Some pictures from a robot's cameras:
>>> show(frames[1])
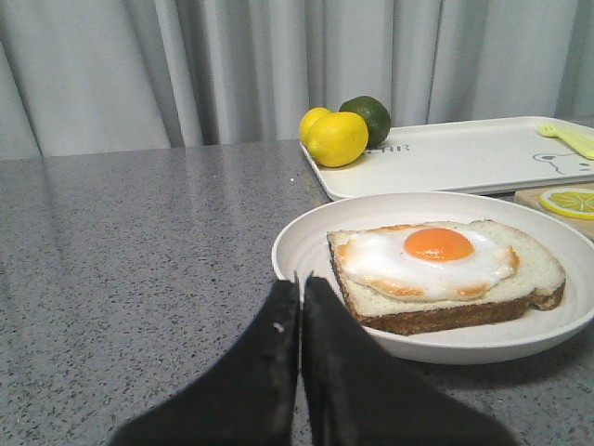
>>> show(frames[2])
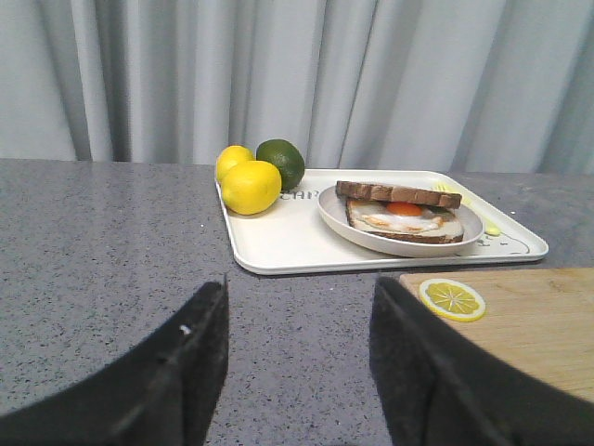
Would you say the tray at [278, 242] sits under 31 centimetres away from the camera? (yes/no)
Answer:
No.
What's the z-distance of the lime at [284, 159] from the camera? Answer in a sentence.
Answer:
It's 60.8 centimetres away.
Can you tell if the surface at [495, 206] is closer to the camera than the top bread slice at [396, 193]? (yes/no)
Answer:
No.
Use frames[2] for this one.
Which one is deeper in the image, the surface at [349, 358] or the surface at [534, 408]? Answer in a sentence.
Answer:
The surface at [349, 358] is the farther one.
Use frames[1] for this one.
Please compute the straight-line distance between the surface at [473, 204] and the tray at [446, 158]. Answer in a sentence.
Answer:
I get 21.1 centimetres.
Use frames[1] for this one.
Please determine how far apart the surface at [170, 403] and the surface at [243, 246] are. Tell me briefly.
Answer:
~30.2 centimetres
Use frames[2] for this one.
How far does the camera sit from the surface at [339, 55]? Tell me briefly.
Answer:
69.8 centimetres from the camera.
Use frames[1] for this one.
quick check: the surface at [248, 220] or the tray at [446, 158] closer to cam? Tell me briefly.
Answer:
The surface at [248, 220], it seems.
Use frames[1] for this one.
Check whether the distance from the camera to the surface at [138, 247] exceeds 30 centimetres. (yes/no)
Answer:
Yes.
